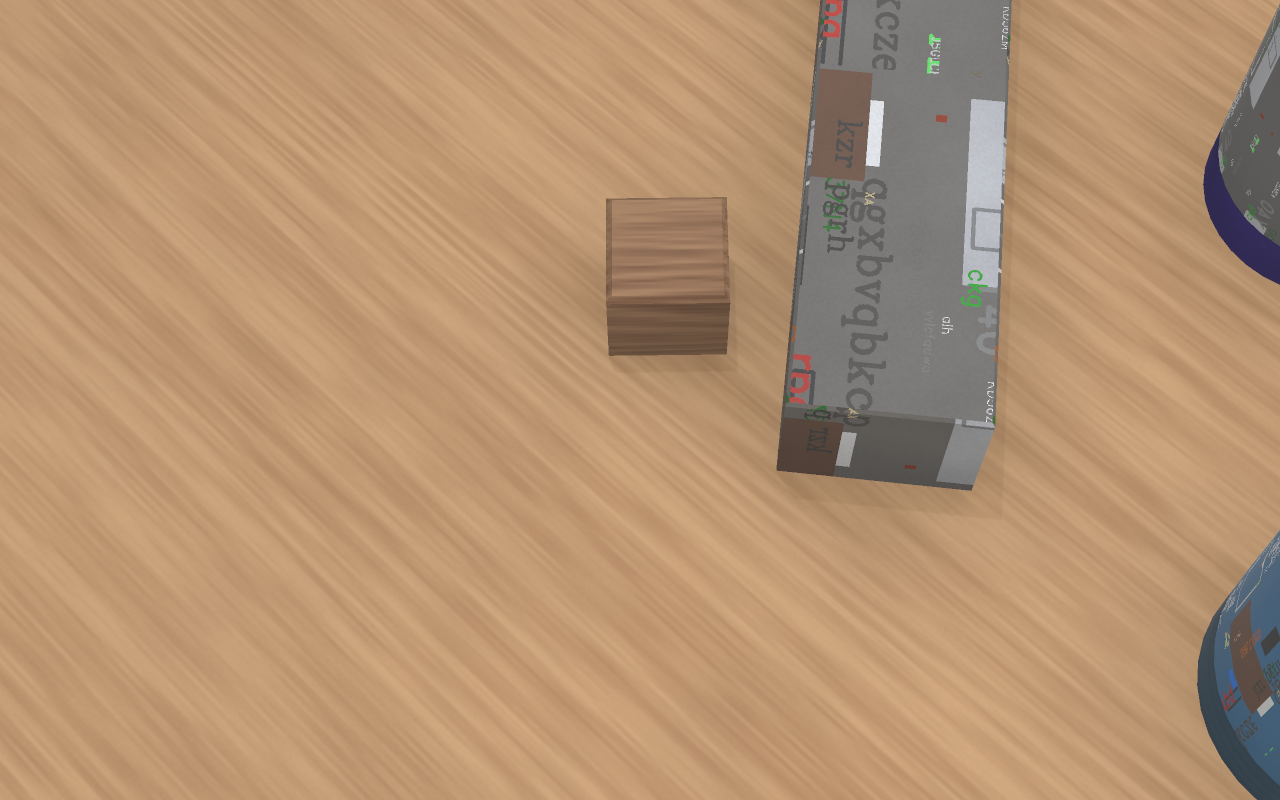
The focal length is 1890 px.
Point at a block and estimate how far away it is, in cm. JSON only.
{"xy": [667, 276], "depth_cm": 44.7}
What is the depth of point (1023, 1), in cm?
51.8
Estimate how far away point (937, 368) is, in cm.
42.7
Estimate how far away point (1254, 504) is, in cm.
45.2
